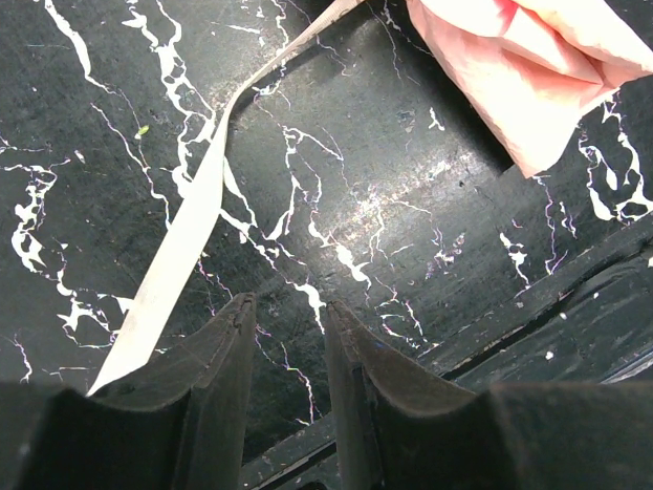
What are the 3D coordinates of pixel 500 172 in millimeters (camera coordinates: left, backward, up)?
(-112, -300, 47)

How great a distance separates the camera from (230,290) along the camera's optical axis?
290 mm

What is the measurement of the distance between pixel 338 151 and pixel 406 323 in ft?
0.407

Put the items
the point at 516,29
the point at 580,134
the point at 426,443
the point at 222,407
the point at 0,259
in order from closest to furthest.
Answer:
1. the point at 426,443
2. the point at 222,407
3. the point at 516,29
4. the point at 0,259
5. the point at 580,134

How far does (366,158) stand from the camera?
286 mm

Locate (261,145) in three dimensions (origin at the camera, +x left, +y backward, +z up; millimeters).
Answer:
(40, -276, 61)

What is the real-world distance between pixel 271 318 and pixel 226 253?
2.07 inches

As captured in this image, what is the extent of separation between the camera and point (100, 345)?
0.937 feet

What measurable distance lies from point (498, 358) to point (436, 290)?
0.234ft

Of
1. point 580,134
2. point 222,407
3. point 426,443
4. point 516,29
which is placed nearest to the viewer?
point 426,443

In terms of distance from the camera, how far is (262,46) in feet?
0.871

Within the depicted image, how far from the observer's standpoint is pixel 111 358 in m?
0.288

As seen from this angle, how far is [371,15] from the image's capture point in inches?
10.67

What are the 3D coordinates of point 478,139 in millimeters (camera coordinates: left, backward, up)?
(-96, -294, 67)

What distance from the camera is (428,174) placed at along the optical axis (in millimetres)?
294

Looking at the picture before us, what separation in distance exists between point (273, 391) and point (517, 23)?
10.06 inches

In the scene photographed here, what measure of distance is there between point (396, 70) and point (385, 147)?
4.6cm

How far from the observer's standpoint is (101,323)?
0.283 metres

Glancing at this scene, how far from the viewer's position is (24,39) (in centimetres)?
24.6

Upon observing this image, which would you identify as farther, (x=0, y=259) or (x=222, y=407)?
(x=0, y=259)

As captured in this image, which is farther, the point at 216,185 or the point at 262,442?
the point at 262,442

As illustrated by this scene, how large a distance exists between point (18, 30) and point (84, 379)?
0.710 feet
